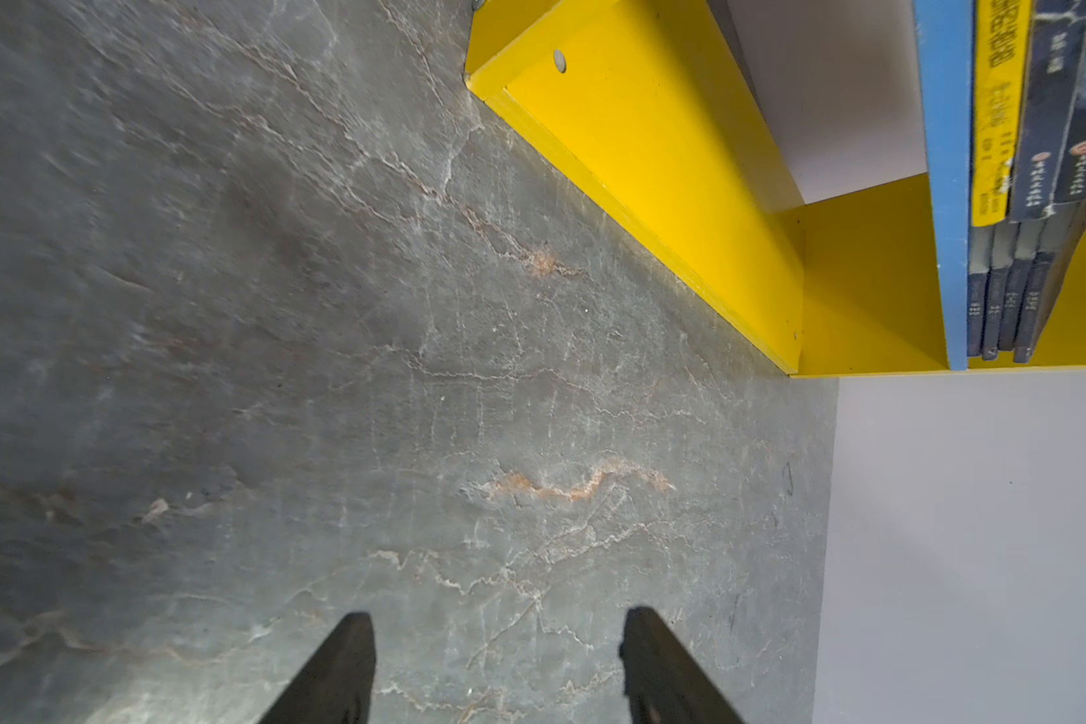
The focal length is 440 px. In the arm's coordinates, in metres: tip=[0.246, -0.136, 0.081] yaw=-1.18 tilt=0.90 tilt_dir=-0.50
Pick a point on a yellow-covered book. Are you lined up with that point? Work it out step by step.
Yellow-covered book: pixel (1004, 47)
Going straight down, the gripper lands at: (336, 562)
Gap right in the image ≈ 0.146 m
Gap up in the image ≈ 0.155 m
Image right, in the arm's axes = (cos(yaw), sin(yaw)) = (cos(-1.18), sin(-1.18)) = (0.381, -0.925)
Image up, in the arm's axes = (-sin(yaw), cos(yaw)) = (0.925, 0.381)
Move = gap right × image right + gap up × image up = 0.146 × (0.381, -0.925) + 0.155 × (0.925, 0.381) = (0.199, -0.076) m
Goal = tip + move = (0.246, -0.136) + (0.199, -0.076) = (0.445, -0.212) m
Length of the move = √(0.199² + (-0.076)²) = 0.213 m
Lined up (within 0.02 m)? 0.213 ≥ 0.02, so no
